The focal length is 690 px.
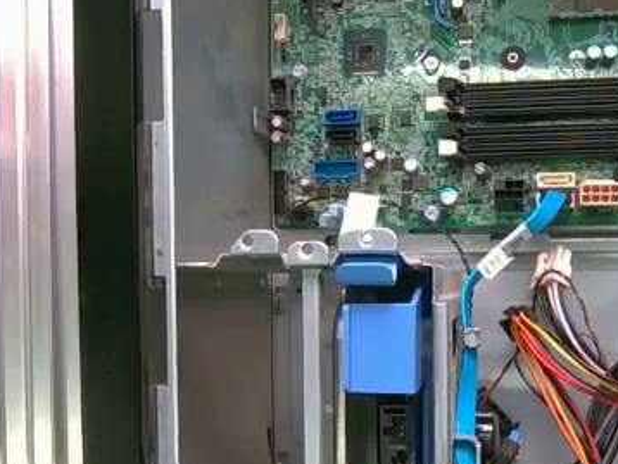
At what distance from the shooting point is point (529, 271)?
1.080ft

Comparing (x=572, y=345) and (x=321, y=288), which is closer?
(x=321, y=288)

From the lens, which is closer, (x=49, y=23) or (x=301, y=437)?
(x=301, y=437)

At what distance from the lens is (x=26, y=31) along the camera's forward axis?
42.5cm

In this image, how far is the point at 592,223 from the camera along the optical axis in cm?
31.4

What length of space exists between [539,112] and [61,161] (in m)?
0.27

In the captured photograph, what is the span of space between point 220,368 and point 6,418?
0.19 meters

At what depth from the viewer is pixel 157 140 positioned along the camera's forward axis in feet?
0.68

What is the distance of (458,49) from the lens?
1.108ft

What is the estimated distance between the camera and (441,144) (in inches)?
12.34

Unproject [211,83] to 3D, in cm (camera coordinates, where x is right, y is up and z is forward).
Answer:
(-4.0, 6.1, 30.1)

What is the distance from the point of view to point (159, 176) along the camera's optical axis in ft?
0.68

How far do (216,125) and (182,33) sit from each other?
42 millimetres

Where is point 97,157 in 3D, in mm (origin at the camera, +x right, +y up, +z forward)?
(-60, 21, 206)

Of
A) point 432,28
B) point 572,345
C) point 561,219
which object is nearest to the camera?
point 572,345

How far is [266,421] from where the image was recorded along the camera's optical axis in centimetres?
34.8

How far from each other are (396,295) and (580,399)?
0.13 m

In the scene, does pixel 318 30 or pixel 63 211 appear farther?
pixel 63 211

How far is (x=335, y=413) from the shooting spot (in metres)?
0.21

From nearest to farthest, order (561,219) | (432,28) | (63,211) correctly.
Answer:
(561,219) → (432,28) → (63,211)

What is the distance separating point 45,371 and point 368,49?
25.8cm

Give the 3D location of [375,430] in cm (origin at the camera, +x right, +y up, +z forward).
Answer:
(2.0, -5.9, 19.9)

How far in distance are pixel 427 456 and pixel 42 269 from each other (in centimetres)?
28.9
